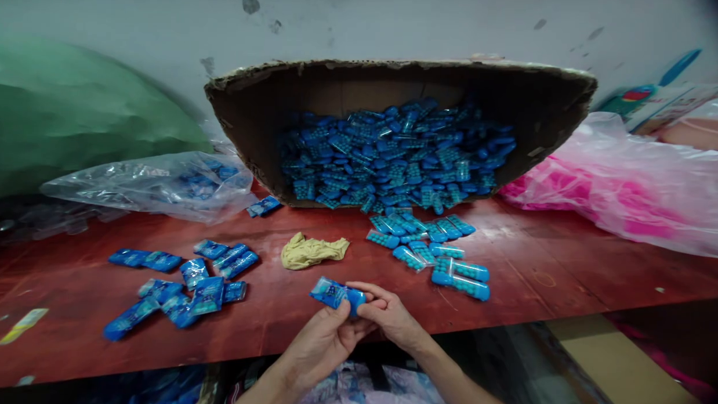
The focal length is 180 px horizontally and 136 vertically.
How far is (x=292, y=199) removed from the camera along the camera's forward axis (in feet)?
1.600

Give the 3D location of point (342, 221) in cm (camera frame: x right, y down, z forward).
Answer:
(-4.2, 6.8, 46.2)

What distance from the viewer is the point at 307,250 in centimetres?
36.5

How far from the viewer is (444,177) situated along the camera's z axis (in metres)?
0.484

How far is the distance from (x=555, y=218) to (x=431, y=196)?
1.121 feet

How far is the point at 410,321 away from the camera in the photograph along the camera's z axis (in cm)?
24.5

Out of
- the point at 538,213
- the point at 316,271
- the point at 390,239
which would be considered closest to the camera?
the point at 316,271

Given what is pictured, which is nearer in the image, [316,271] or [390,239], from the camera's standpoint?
[316,271]

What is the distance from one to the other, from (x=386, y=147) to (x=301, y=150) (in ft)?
0.767

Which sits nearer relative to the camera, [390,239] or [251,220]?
[390,239]

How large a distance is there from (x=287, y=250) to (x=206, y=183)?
362mm

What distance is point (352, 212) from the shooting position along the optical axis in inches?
19.12

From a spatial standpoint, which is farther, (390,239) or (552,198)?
(552,198)

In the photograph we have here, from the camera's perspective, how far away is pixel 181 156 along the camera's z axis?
13.47 inches

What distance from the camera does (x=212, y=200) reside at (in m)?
0.468

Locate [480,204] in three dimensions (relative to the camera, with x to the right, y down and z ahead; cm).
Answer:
(34.3, 1.0, 52.9)

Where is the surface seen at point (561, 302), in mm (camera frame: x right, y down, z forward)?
(369, 244, 343)

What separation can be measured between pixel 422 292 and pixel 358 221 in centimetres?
23.2

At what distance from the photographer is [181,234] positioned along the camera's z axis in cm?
41.7

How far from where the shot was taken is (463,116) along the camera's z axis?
0.488m

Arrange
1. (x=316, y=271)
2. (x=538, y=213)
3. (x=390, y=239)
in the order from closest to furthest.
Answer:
(x=316, y=271)
(x=390, y=239)
(x=538, y=213)

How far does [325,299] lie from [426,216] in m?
0.347

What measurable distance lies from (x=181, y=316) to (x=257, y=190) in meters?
0.408
